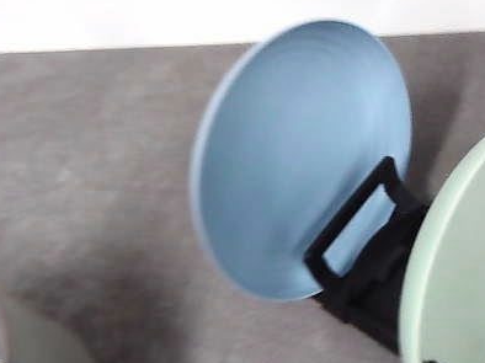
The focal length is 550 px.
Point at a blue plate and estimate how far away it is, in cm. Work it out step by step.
Pixel: (309, 108)
Endpoints: (214, 260), (377, 40)
Apparent size = sqrt((377 - 214)**2 + (260 - 40)**2) = 274 px
True size ~ 19.2 cm
Distance from the camera = focal length * true size / apparent size = 550 * 19.2 / 274 = 38.5 cm
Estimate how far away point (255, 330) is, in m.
0.471
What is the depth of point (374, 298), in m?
0.442
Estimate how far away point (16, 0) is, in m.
0.718
